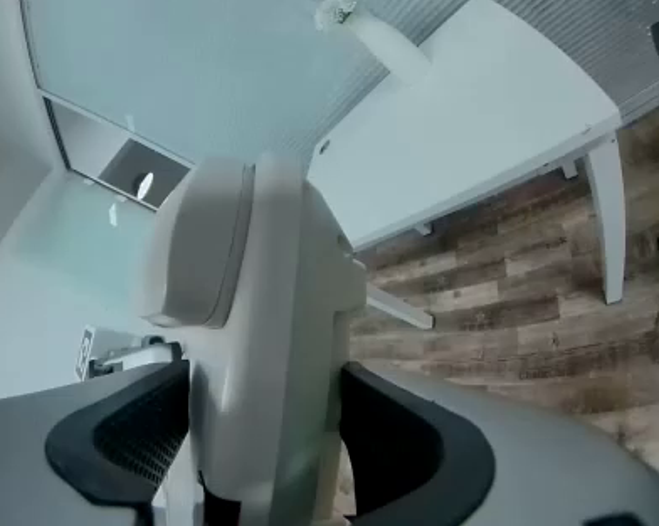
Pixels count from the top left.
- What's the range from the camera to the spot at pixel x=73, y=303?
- Around 43.4 in.
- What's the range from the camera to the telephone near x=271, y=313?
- Around 3.0 in.
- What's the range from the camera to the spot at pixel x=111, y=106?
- Around 29.4 in.
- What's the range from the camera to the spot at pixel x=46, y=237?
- Around 40.1 in.
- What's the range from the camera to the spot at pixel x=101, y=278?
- Around 49.7 in.
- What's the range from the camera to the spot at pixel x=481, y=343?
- Around 34.8 in.
